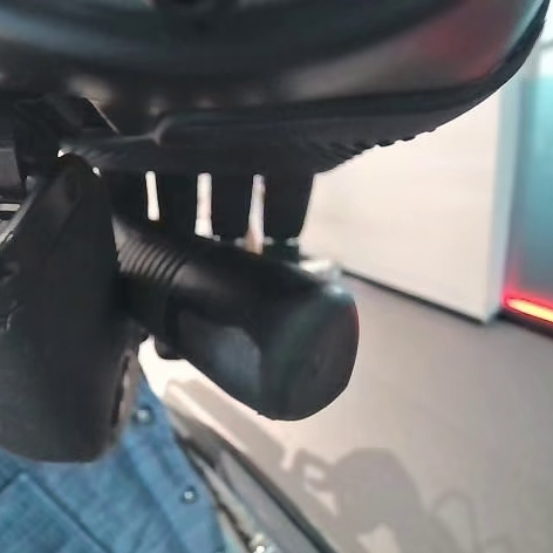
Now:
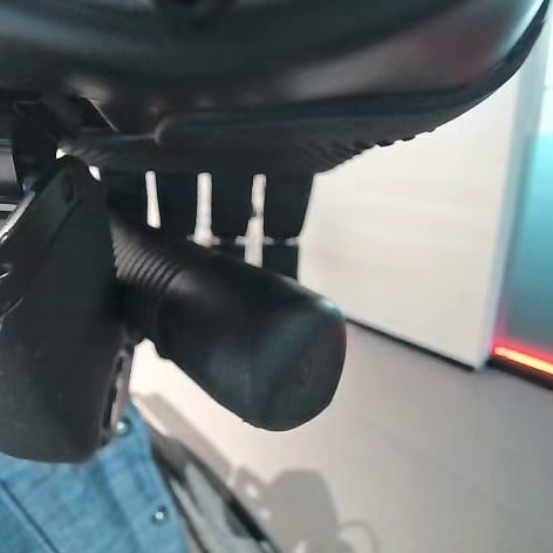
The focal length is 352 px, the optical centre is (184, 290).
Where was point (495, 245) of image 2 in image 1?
[494, 199]
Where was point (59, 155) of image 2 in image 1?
on the gripper
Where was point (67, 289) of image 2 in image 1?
on the gripper
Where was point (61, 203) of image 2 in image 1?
on the gripper
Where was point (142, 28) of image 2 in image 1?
on the gripper
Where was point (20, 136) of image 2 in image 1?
on the gripper
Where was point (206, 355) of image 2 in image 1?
on the gripper
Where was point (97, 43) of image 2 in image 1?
on the gripper
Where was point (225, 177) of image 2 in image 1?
on the gripper
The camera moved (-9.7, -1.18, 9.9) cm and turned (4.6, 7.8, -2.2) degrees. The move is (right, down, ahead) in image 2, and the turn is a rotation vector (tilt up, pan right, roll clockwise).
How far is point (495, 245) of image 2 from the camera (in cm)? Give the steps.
In image 1: (494, 199)
Lens distortion: small
Corrected for the turn = (494, 199) rotated by (-4.6, -7.8, 2.2) degrees = (416, 246)
Parallax in x = 416 - 495 = -79 px
Pixels from centre = 416 - 184 = 232 px
Depth = (focal length × move right - pixels from centre × move ahead) / parallax = (352 × (-9.7) - 232 × 9.9) / (-79) = (-3414.4 - 2296.8) / (-79) = -5711.2 / (-79) = 72.3 cm
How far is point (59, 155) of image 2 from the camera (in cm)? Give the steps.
In image 1: it moves with the camera, so can't triangulate
Depth by eye ≈ 6.5 cm
